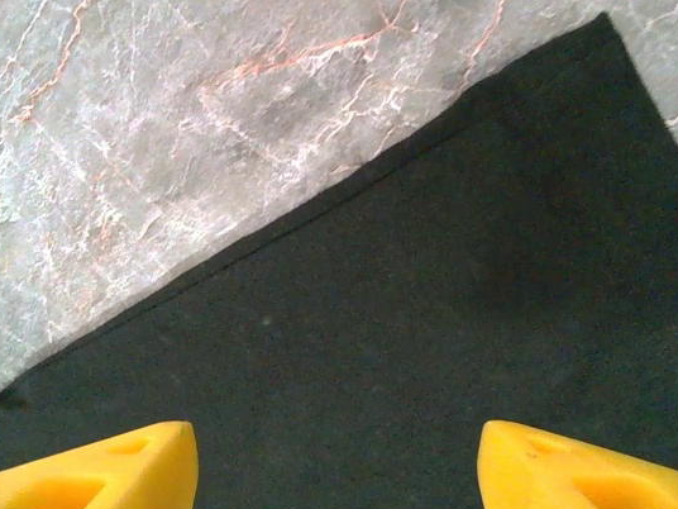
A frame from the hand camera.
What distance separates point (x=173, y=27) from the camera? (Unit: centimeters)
12.2 cm
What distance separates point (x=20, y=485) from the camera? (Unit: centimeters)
6.7 cm
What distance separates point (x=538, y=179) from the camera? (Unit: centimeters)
10.7 cm
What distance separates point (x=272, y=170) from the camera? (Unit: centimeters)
12.5 cm
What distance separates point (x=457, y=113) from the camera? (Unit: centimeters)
10.8 cm
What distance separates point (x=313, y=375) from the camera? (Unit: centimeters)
13.8 cm
